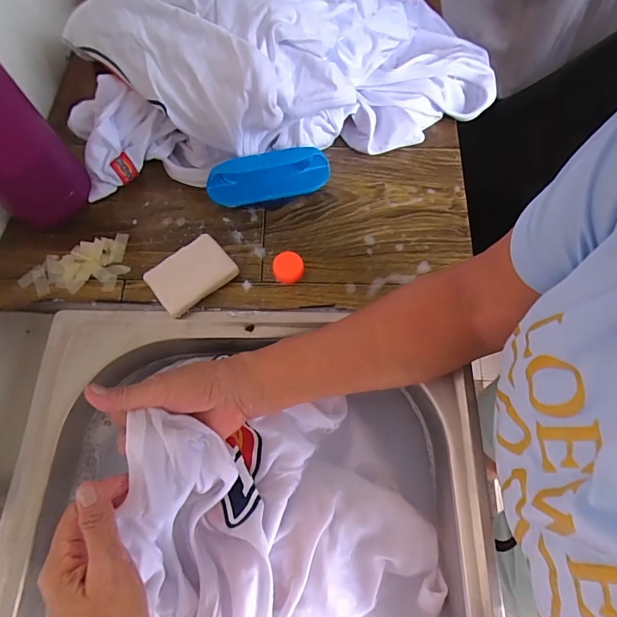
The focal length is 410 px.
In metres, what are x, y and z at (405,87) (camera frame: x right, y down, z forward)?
(0.108, -0.247, 0.455)

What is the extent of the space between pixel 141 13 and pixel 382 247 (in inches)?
12.38

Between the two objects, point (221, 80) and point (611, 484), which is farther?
point (221, 80)

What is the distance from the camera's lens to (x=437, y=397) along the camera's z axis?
37.2cm

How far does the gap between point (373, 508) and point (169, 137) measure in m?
0.428

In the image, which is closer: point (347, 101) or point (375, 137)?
point (347, 101)

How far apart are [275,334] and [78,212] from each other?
0.823 feet

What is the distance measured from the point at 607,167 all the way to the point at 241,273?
309 mm

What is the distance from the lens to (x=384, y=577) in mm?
356

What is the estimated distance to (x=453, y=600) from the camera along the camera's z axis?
0.342 metres

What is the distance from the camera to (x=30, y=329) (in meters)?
0.492

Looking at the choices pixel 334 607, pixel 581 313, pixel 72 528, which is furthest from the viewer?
pixel 334 607

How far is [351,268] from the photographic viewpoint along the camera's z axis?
1.377ft

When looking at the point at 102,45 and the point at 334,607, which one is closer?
the point at 334,607

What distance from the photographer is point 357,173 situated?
0.463 meters

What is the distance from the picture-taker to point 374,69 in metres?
0.441

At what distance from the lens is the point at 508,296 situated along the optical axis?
0.942 feet

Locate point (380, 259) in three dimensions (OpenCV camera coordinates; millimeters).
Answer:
(74, -51, 421)

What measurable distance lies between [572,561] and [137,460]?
276 millimetres

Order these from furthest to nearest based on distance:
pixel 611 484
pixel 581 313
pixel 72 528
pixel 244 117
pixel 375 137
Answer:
pixel 375 137 → pixel 244 117 → pixel 72 528 → pixel 581 313 → pixel 611 484

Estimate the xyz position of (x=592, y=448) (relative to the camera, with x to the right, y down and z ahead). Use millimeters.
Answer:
(133, 65, 190)

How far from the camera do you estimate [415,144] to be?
473mm

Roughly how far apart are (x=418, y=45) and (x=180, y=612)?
0.612m
